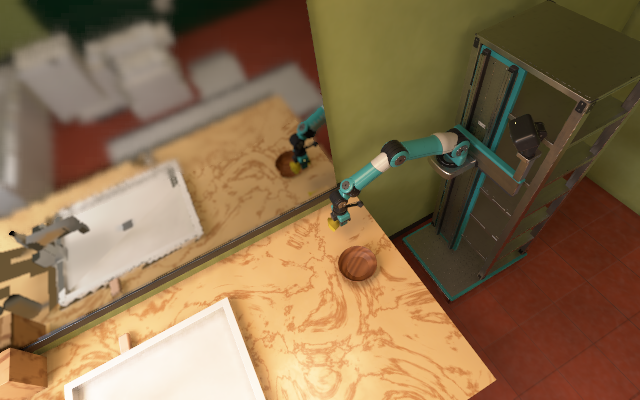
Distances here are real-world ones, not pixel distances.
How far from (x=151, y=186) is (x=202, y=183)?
18.8 cm

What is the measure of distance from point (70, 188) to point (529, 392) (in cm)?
256.9

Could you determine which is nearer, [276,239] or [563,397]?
[276,239]

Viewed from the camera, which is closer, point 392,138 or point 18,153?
point 18,153

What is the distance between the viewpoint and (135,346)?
1.677 m

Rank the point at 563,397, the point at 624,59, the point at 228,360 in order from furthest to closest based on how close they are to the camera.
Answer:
the point at 563,397 → the point at 228,360 → the point at 624,59

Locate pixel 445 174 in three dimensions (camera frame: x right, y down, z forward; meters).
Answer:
(0.604, -0.123, 1.688)

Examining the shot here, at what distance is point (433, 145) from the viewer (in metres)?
1.527

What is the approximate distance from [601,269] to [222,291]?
254.0 centimetres

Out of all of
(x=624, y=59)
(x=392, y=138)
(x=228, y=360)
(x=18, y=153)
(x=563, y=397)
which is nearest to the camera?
(x=18, y=153)

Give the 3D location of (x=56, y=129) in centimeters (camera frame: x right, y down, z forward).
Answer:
(-75.8, -20.3, 100.9)

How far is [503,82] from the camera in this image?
1.371 metres

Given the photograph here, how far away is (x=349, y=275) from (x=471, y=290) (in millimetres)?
1142

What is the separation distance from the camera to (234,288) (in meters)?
1.776

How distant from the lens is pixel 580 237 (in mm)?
2591

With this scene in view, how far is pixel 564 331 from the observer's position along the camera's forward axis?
2.255 metres

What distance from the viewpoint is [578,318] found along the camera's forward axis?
228.7 centimetres

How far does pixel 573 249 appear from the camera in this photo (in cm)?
254.8

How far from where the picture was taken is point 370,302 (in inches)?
64.62

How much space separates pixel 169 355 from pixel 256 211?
0.774 metres

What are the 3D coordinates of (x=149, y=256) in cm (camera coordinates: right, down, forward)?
(-76.2, 25.2, 156.9)

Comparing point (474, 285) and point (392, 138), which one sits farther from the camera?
point (474, 285)

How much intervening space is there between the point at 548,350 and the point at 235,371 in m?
1.936
